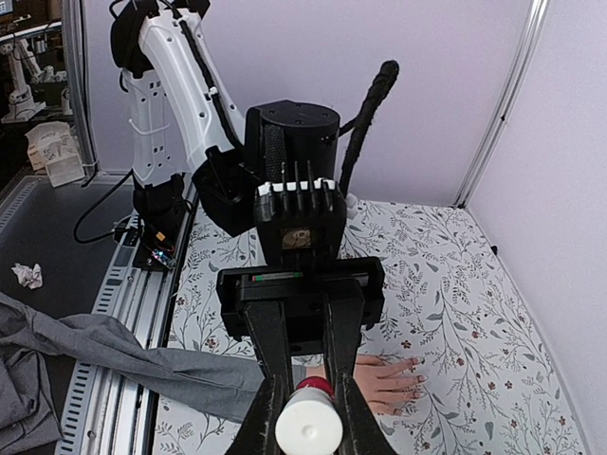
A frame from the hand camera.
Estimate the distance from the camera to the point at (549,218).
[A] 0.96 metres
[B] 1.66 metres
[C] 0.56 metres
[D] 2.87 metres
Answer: [C] 0.56 metres
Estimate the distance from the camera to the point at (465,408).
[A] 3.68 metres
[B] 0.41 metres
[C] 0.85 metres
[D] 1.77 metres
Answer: [B] 0.41 metres
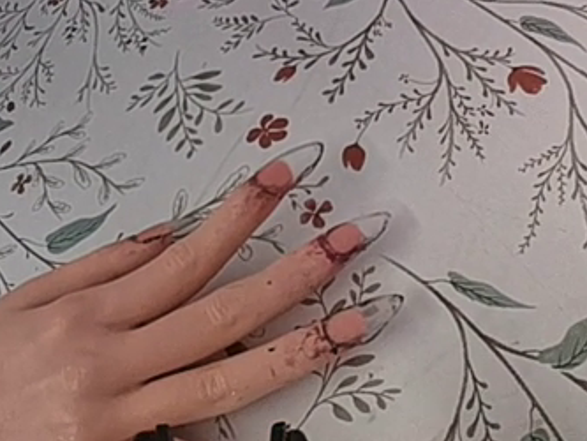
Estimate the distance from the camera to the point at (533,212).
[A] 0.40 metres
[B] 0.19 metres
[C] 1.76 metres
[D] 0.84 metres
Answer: [B] 0.19 metres
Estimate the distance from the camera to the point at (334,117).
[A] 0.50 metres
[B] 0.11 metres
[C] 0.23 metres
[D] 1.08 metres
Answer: [C] 0.23 metres
